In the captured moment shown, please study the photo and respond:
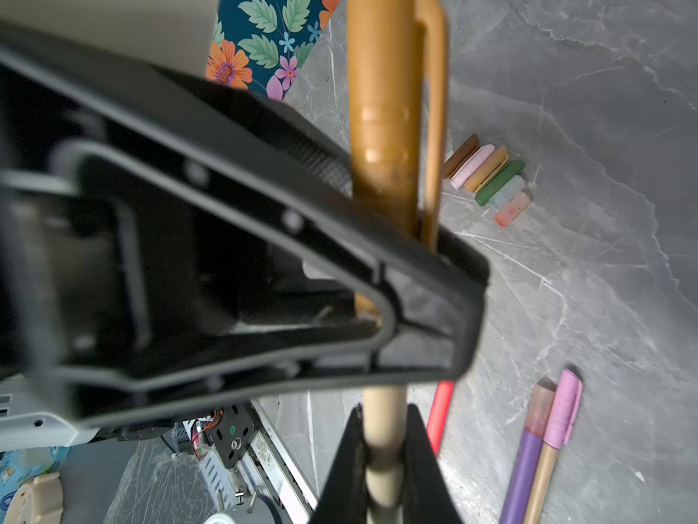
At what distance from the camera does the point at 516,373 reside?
10.20 inches

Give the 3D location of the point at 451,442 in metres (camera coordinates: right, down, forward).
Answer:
(0.101, 0.163, 0.278)

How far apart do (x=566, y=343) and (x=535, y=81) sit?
26.9 cm

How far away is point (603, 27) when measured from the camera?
277 millimetres

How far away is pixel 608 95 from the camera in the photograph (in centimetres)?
26.1

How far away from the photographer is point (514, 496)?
232 millimetres

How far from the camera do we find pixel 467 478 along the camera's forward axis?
26.5 cm

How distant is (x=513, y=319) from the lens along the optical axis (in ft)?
0.884

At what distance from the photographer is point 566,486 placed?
0.223 meters

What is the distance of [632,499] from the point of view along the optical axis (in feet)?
0.655

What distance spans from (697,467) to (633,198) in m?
0.196

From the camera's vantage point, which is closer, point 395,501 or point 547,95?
point 395,501

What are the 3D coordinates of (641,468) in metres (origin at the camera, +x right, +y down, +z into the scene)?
(0.219, 0.146, 0.200)

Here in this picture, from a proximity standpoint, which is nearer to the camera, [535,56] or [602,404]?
[602,404]

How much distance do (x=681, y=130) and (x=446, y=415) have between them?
0.322 metres

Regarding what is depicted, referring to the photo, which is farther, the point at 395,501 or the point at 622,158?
the point at 622,158

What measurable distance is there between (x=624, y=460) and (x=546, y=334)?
98 mm
